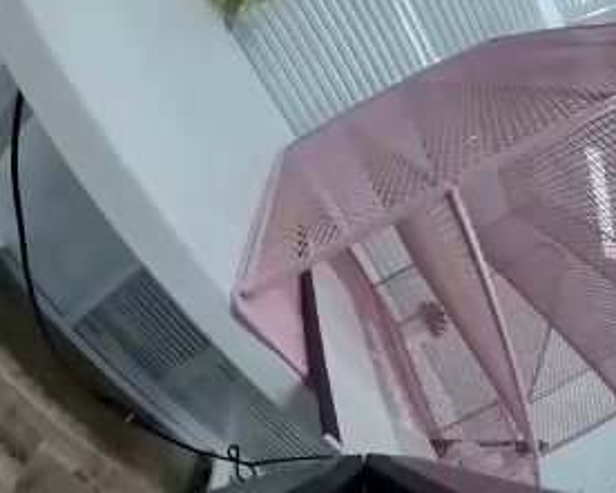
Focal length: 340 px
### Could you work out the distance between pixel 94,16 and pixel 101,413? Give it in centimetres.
About 94.1 cm.

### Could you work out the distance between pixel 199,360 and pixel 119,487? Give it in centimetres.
About 39.2 cm.

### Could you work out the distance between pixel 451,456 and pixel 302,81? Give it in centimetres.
About 65.8 cm.

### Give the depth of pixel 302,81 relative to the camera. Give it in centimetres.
About 63.9 cm.

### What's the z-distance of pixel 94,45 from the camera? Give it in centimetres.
About 11.7 cm.

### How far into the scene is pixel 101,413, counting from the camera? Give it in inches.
About 30.1 in.

